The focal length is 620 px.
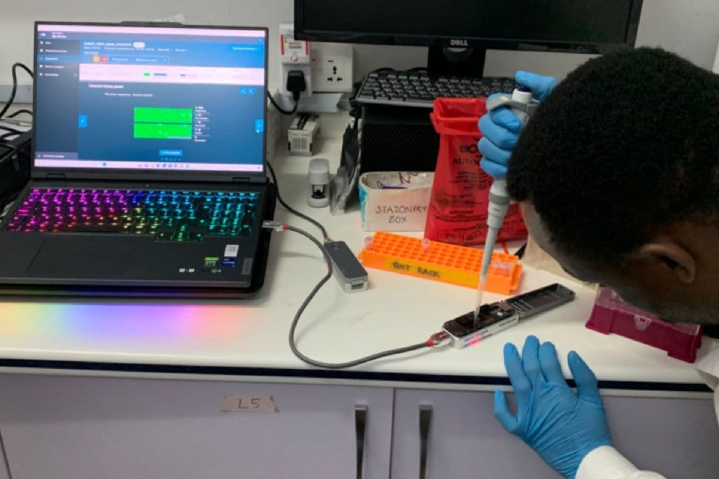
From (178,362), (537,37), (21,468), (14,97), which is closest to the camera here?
(178,362)

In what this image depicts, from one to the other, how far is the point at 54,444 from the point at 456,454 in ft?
1.69

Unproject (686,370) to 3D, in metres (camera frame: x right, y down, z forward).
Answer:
(0.37, 0.15, 0.70)

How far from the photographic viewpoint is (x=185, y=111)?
941 mm

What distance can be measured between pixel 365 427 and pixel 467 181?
372mm

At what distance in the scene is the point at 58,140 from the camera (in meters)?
0.94

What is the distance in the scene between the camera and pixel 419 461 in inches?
31.8

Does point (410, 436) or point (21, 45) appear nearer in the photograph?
point (410, 436)

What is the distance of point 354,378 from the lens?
70 cm

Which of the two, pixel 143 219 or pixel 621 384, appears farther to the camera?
pixel 143 219

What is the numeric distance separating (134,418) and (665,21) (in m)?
1.16

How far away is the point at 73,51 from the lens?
929 millimetres

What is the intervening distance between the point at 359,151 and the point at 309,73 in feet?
0.90

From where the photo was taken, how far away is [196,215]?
34.7 inches

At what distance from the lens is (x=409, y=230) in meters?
0.97

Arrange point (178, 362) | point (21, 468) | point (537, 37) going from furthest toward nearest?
point (537, 37) → point (21, 468) → point (178, 362)

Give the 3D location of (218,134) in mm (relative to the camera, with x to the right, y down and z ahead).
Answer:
(-214, -160, 945)

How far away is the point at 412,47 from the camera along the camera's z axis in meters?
1.25

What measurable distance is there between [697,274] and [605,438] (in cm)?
29

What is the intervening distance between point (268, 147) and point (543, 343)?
63cm

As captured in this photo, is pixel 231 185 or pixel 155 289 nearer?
pixel 155 289

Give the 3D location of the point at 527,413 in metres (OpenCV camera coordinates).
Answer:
(0.19, 0.20, 0.71)

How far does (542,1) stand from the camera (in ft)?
3.33
